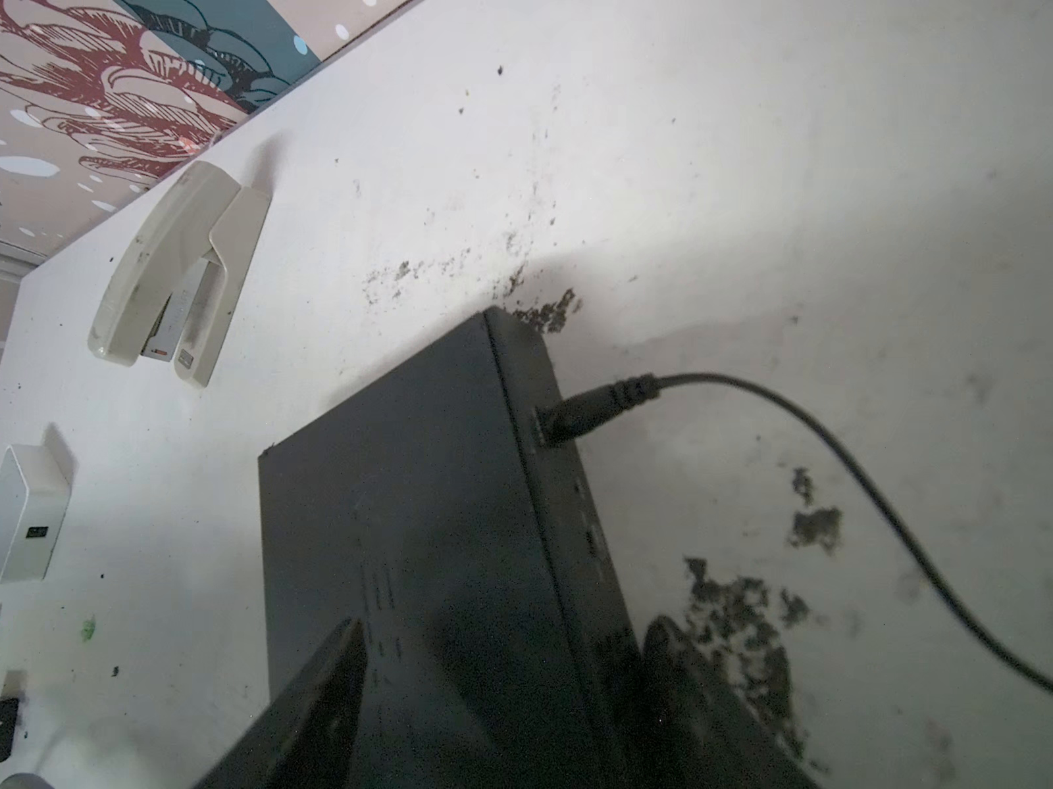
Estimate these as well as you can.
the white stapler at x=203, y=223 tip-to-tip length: 9 centimetres
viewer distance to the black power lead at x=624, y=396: 10 centimetres
